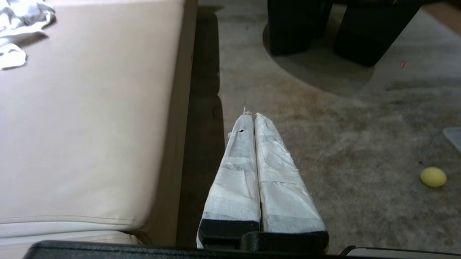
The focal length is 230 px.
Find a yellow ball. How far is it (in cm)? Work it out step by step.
Location: (433, 175)
Endpoints: (433, 167), (433, 187)
Apparent size = 187 - 167 = 20 px
True size ~ 6.9 cm
Depth = focal length * true size / apparent size = 230 * 6.9 / 20 = 79.3 cm
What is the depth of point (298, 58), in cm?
131.0
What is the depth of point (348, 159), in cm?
87.8
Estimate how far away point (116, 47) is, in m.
0.57
